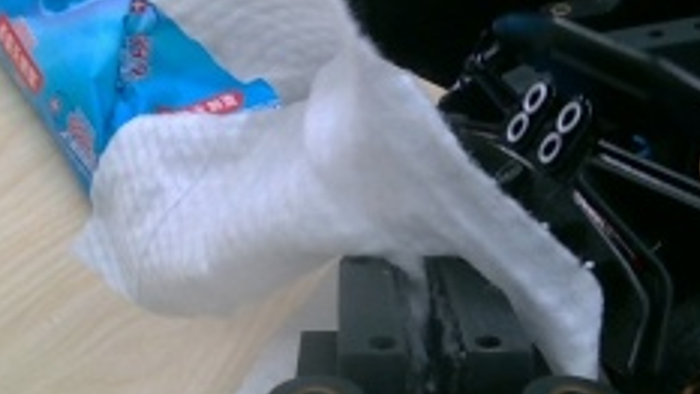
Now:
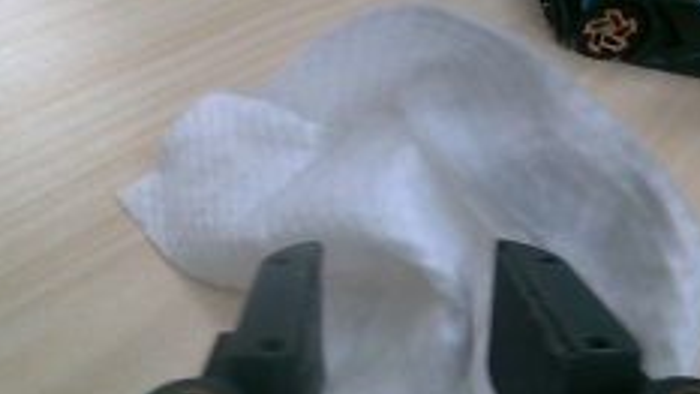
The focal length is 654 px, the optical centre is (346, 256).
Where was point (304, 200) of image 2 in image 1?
moved
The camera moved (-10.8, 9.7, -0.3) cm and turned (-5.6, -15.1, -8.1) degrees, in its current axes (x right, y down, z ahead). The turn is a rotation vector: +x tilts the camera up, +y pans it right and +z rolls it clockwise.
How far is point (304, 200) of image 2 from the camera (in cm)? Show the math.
Same point in image 1: it moved, so can't triangulate
Estimated depth ≈ 10.6 cm
